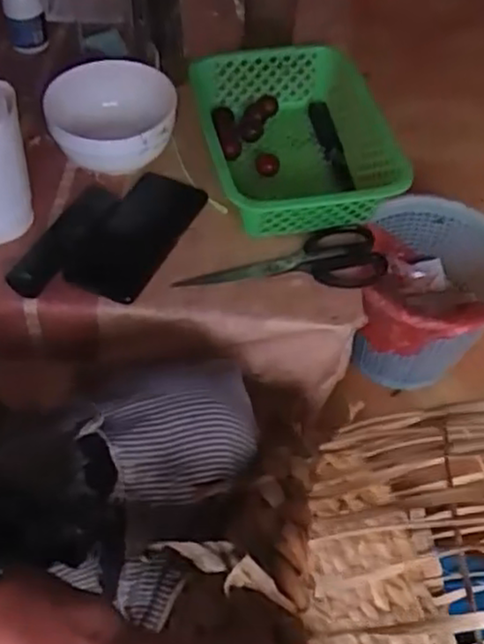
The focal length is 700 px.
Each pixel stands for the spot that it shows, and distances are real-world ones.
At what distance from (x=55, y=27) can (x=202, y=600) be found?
0.746m

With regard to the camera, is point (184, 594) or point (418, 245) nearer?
point (184, 594)

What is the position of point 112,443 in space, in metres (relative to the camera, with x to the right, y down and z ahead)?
(-0.087, 0.082, 0.463)

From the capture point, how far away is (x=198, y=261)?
679 millimetres

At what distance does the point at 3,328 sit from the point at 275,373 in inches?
10.53

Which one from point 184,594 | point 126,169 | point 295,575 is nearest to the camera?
point 295,575

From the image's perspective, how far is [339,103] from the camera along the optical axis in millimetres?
820

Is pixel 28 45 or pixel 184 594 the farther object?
pixel 28 45

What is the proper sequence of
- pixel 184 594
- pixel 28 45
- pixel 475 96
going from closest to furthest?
pixel 184 594 < pixel 28 45 < pixel 475 96

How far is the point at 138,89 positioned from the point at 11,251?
0.231 meters

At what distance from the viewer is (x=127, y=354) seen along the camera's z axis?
68.8 centimetres

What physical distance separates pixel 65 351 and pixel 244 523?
1.017 feet

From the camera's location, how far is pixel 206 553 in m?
0.379

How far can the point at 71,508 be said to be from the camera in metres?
0.388

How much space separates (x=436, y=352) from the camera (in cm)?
104.1

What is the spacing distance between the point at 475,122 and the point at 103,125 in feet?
3.408

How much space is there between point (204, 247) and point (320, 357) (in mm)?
157

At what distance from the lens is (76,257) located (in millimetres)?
661

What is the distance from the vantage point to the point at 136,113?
0.751 meters

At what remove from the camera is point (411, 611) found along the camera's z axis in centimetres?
81.0

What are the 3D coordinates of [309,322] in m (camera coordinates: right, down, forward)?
(0.062, 0.001, 0.640)

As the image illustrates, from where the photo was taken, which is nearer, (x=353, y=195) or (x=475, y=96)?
(x=353, y=195)

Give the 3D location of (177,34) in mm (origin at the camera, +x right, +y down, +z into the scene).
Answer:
(-78, -347, 847)
